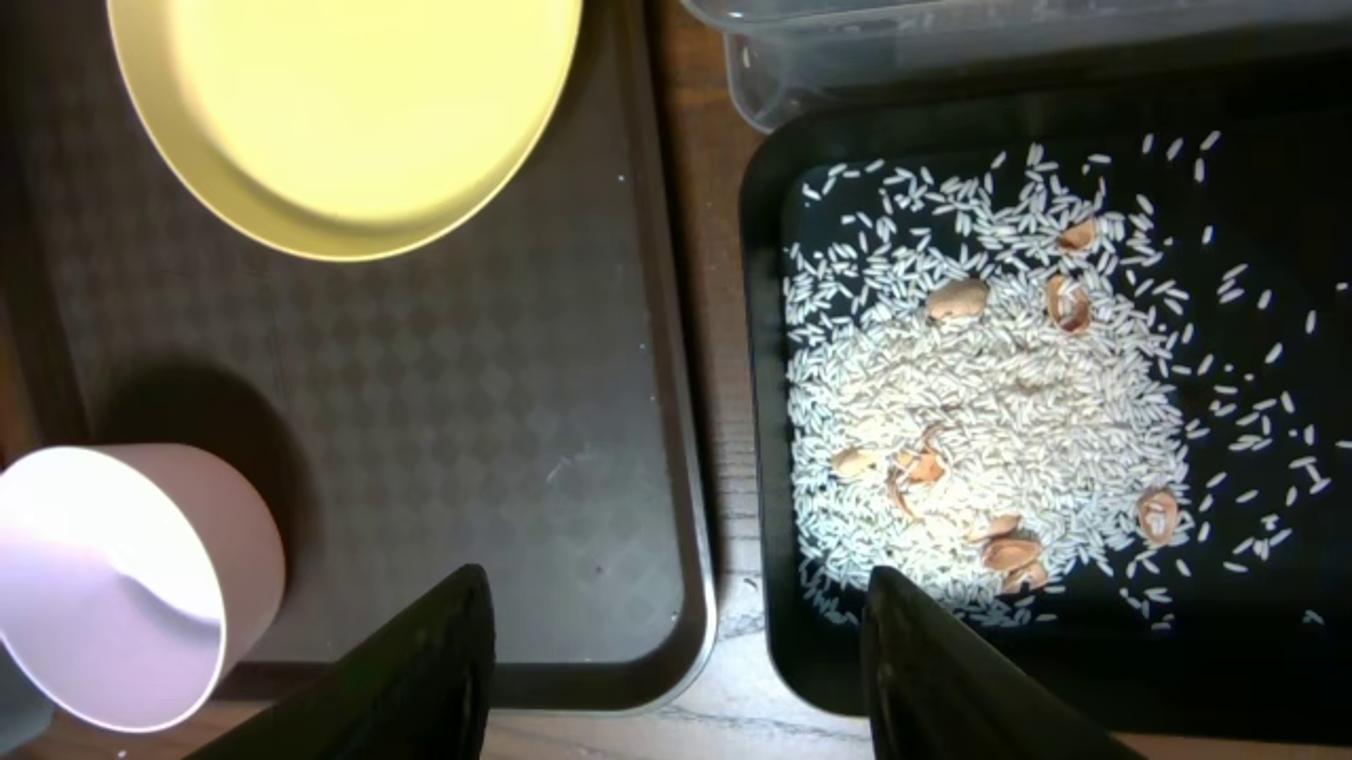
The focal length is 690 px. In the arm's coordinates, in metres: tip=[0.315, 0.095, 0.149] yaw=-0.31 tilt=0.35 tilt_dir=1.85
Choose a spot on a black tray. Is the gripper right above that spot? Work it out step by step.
Black tray: pixel (1232, 676)
Spot straight below the gripper: (757, 418)
Offset right in the image ~ 0.158 m
Offset up in the image ~ -0.081 m
Image right, in the arm's axes = (cos(yaw), sin(yaw)) = (cos(-0.31), sin(-0.31)) = (0.952, -0.305)
Image up, in the arm's axes = (-sin(yaw), cos(yaw)) = (0.305, 0.952)
Move = offset right * image right + offset up * image up = 0.158 * (0.952, -0.305) + (-0.081) * (0.305, 0.952) = (0.126, -0.125) m
Target = tip + move = (0.315, 0.095) + (0.126, -0.125) = (0.441, -0.030) m
Distance to move = sqrt(0.126**2 + (-0.125)**2) = 0.177 m
Lined up (within 0.02 m)? 0.177 >= 0.02, so no
